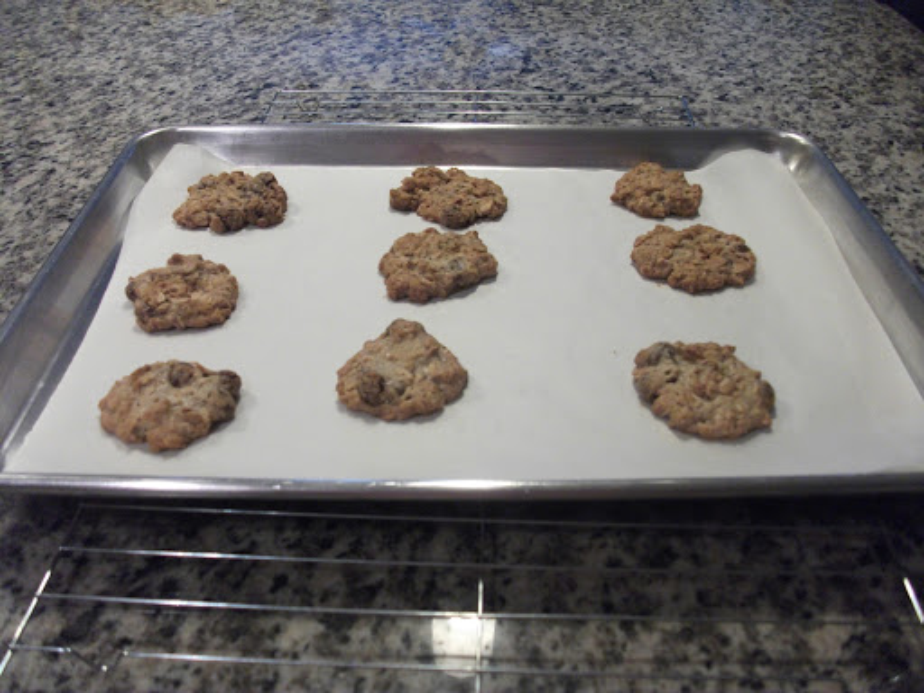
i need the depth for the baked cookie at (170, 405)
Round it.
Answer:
In this image, the depth of the baked cookie at (170, 405) is roughly 48 cm.
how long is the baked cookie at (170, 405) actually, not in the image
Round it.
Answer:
Measured end to end, the baked cookie at (170, 405) is approximately 7 cm.
